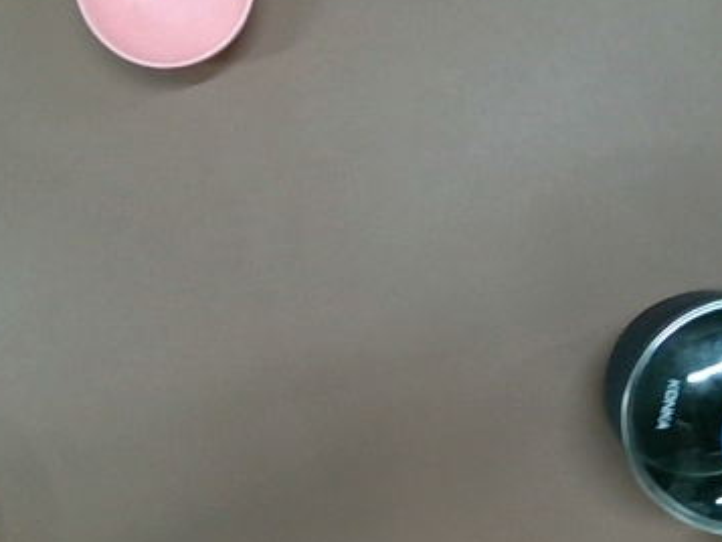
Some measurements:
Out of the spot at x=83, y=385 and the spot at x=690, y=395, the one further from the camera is the spot at x=83, y=385.
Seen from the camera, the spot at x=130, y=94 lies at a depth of 65 cm.
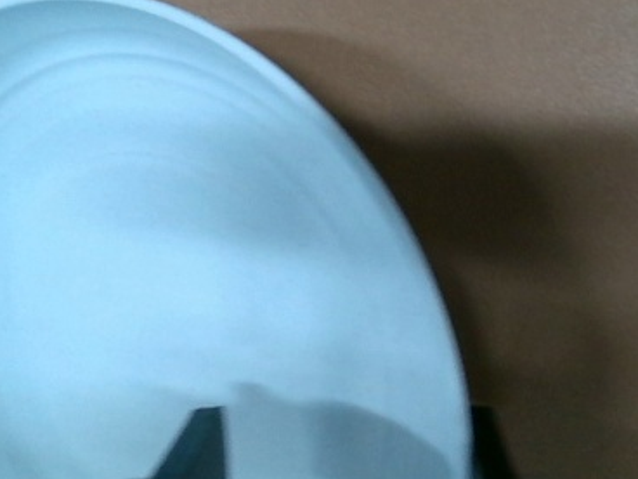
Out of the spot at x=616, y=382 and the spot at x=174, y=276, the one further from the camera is the spot at x=174, y=276.
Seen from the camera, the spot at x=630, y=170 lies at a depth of 14 cm.
